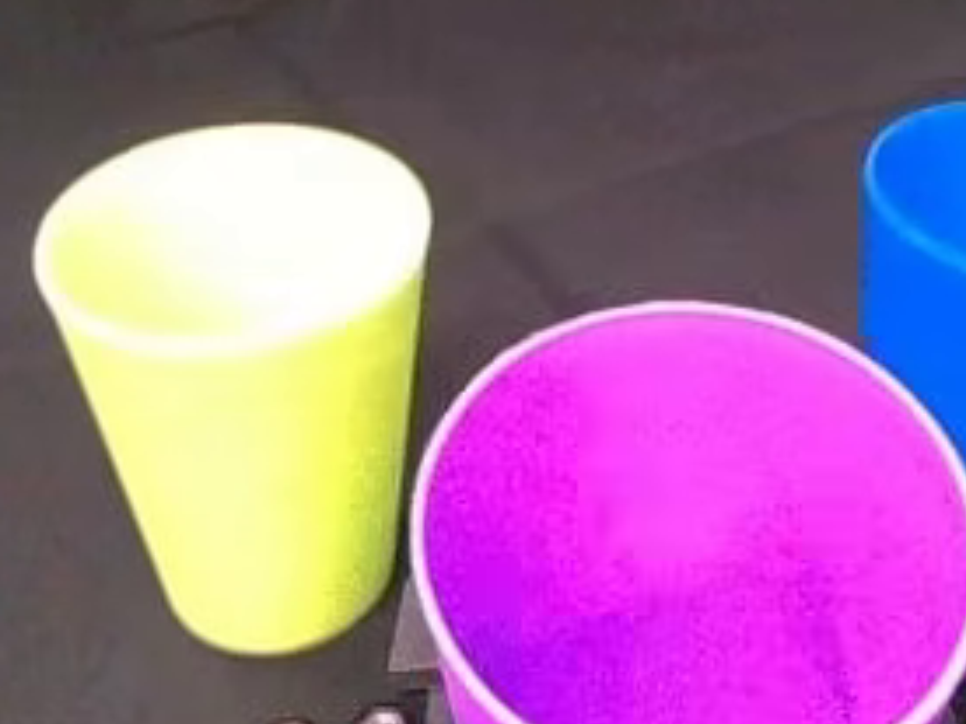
- What's the minimum gripper opening that fits around the yellow-green plastic cup at (232, 271)?
a: 0.025 meters b: 0.112 meters c: 0.053 meters d: 0.012 meters
- c
- From where the camera stands, is the purple plastic cup at (705, 554) or the yellow-green plastic cup at (232, 271) closer?
a: the yellow-green plastic cup b: the purple plastic cup
- b
- longest dimension the yellow-green plastic cup at (232, 271)
a: 0.496 meters b: 0.093 meters c: 0.284 meters d: 0.163 meters
- b
